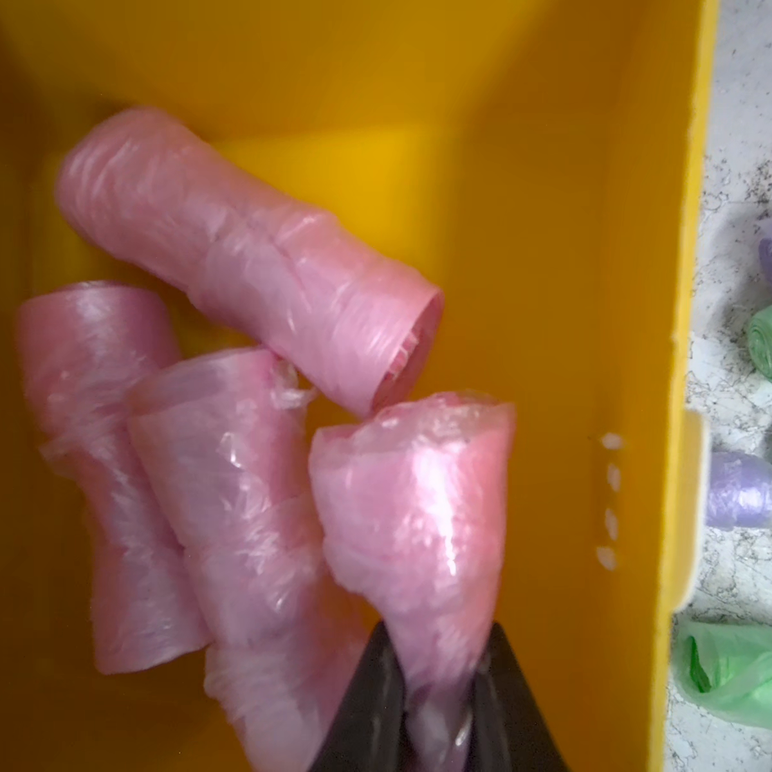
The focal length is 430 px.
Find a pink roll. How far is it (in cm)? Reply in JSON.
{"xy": [264, 258], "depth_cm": 10.6}
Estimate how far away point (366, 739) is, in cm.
6.3
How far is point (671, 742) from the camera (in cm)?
25.6
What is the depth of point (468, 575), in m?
0.08
